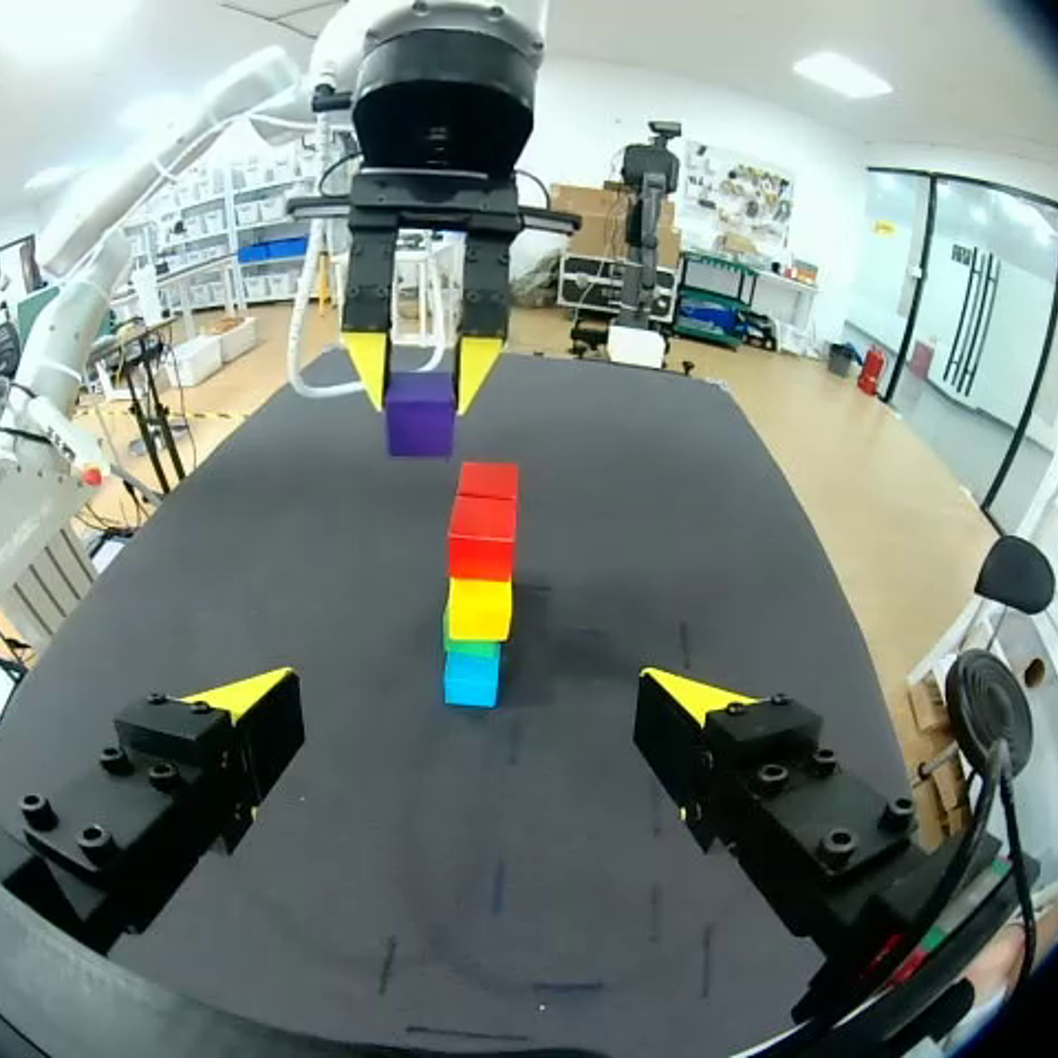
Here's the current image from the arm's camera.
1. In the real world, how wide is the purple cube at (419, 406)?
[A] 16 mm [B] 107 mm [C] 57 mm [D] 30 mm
D
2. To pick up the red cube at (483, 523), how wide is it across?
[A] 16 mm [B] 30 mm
B
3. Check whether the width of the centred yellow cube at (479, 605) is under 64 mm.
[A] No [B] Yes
B
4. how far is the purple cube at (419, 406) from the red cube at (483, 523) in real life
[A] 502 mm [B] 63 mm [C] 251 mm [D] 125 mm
B
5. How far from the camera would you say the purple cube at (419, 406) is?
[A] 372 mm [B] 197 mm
B
